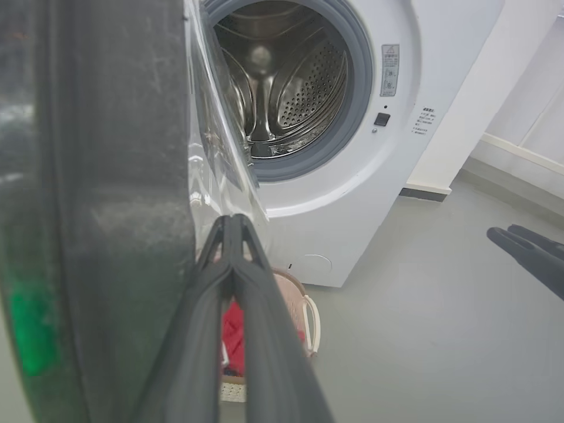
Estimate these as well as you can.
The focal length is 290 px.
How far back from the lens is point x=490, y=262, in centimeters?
114.6 centimeters
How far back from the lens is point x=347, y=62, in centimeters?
48.4 centimeters
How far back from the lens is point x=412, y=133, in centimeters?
53.8 centimeters
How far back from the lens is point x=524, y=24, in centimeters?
100.7 centimeters
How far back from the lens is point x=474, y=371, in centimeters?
75.2 centimeters
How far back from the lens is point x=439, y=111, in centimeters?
51.7 centimeters
